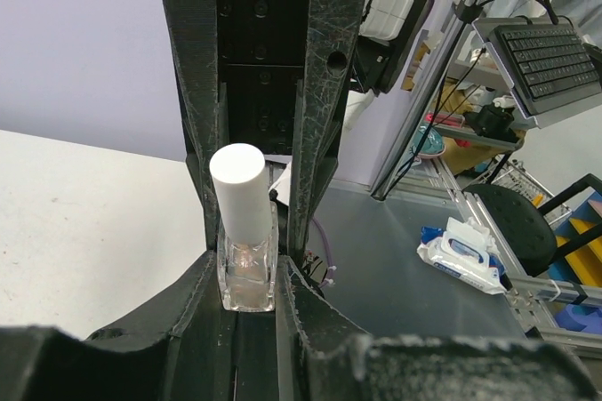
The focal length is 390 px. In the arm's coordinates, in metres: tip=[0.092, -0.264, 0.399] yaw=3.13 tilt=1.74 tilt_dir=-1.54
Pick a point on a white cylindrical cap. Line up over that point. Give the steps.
White cylindrical cap: pixel (236, 164)
Where the gripper would land: below the picture
Offset right in the picture ≈ -0.012 m
Offset up in the picture ≈ -0.012 m (measured parallel to the ground, though from here the point appears above the landing spot)
Picture right, in the arm's axes = (cos(yaw), sin(yaw)) = (cos(3.13), sin(3.13)) = (-1.000, 0.012)
Picture up, in the arm's axes = (-sin(yaw), cos(yaw)) = (-0.012, -1.000)
Move = offset right × picture right + offset up × picture up = -0.012 × (-1.000, 0.012) + (-0.012) × (-0.012, -1.000) = (0.012, 0.012) m
Goal = tip + move = (0.092, -0.264) + (0.012, 0.012) = (0.104, -0.252) m
Length of the move = √(0.012² + 0.012²) = 0.017 m
Lined up to begin with (within 0.02 m)? 0.017 < 0.02, so yes
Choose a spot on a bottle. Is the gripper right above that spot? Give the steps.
Bottle: pixel (246, 237)
Where the gripper would land: below the picture
Offset right in the picture ≈ -0.004 m
Offset up in the picture ≈ -0.011 m (measured parallel to the ground, though from here the point appears above the landing spot)
Picture right, in the arm's axes = (cos(yaw), sin(yaw)) = (cos(3.13), sin(3.13)) = (-1.000, 0.012)
Picture up, in the arm's axes = (-sin(yaw), cos(yaw)) = (-0.012, -1.000)
Move = offset right × picture right + offset up × picture up = -0.004 × (-1.000, 0.012) + (-0.011) × (-0.012, -1.000) = (0.004, 0.011) m
Goal = tip + move = (0.092, -0.264) + (0.004, 0.011) = (0.096, -0.253) m
Length of the move = √(0.004² + 0.011²) = 0.012 m
Lined up (within 0.02 m)? 0.012 < 0.02, so yes
